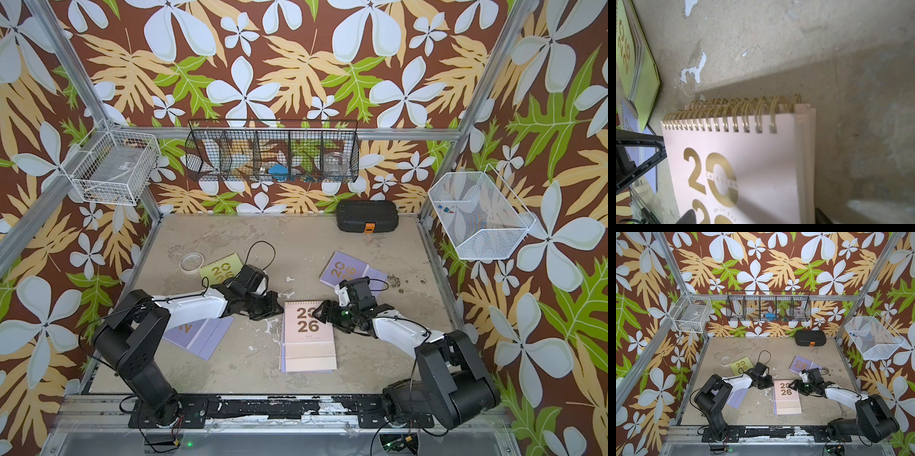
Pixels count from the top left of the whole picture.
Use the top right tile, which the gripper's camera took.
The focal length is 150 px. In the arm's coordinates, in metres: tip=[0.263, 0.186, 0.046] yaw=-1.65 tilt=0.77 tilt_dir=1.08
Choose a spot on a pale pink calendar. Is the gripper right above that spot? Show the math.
Pale pink calendar: at (747, 174)
Where the gripper would land: (752, 218)
Error right in the picture ≈ 0.000 m
Error up in the picture ≈ 0.029 m
Picture right, in the arm's axes = (cos(yaw), sin(yaw)) = (cos(-1.65), sin(-1.65)) = (-0.079, -0.997)
Picture up, in the arm's axes = (-sin(yaw), cos(yaw)) = (0.997, -0.079)
Move = error right × picture right + error up × picture up = 0.000 × (-0.079, -0.997) + 0.029 × (0.997, -0.079) = (0.029, -0.002) m
New position = tip + move = (0.263, 0.186) + (0.029, -0.002) = (0.292, 0.184) m
Length of the move = √(0.029² + (-0.002)²) = 0.029 m
Lined up (within 0.02 m)? 0.029 ≥ 0.02, so no
